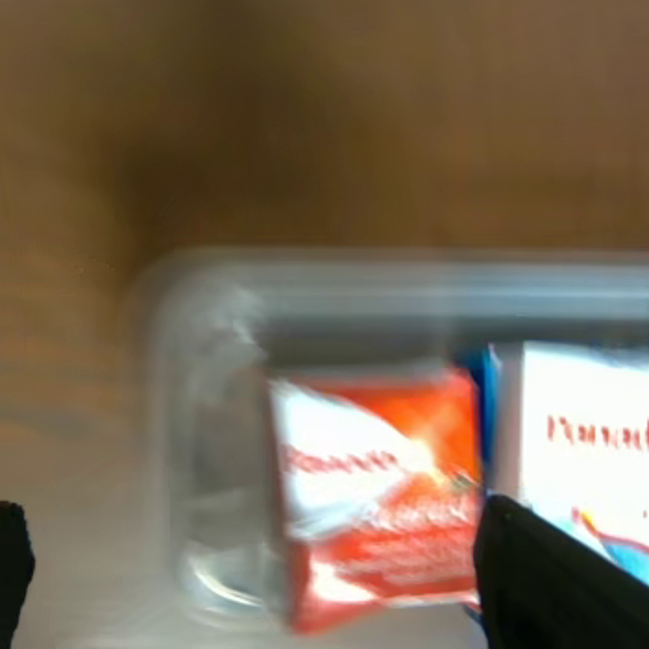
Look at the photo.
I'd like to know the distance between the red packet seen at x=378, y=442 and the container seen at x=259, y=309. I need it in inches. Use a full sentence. The red packet seen at x=378, y=442 and the container seen at x=259, y=309 sit about 2.8in from each other.
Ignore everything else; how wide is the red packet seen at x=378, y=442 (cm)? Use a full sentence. To fit around the red packet seen at x=378, y=442, the fingers should spread 7.0cm.
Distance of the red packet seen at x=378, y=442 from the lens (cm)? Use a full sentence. Looking through the camera, the red packet seen at x=378, y=442 is about 20.4cm away.
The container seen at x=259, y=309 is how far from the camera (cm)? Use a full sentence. Seen from the camera, the container seen at x=259, y=309 lies at a depth of 24.4cm.
